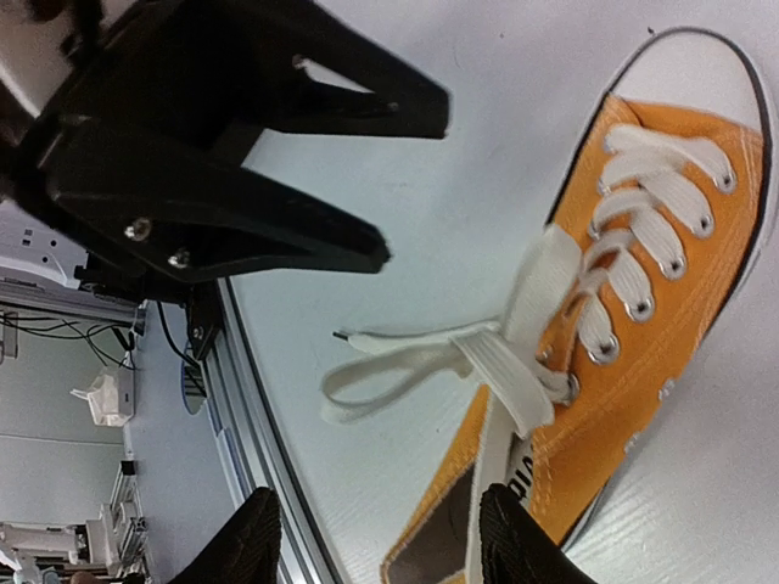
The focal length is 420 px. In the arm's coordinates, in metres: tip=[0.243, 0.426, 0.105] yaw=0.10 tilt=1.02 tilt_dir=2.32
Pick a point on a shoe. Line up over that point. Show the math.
Shoe: pixel (655, 234)
Where the gripper would land: (555, 454)
Gap right in the image ≈ 0.062 m
Gap up in the image ≈ 0.069 m
Image right, in the arm's axes = (cos(yaw), sin(yaw)) = (cos(0.10), sin(0.10)) = (0.995, 0.100)
Image up, in the arm's axes = (-sin(yaw), cos(yaw)) = (-0.100, 0.995)
Move = gap right × image right + gap up × image up = 0.062 × (0.995, 0.100) + 0.069 × (-0.100, 0.995) = (0.055, 0.075) m
Goal = tip + move = (0.243, 0.426) + (0.055, 0.075) = (0.298, 0.501) m
Distance to move = √(0.055² + 0.075²) = 0.093 m
Already lined up (within 0.02 m)? 0.093 ≥ 0.02, so no
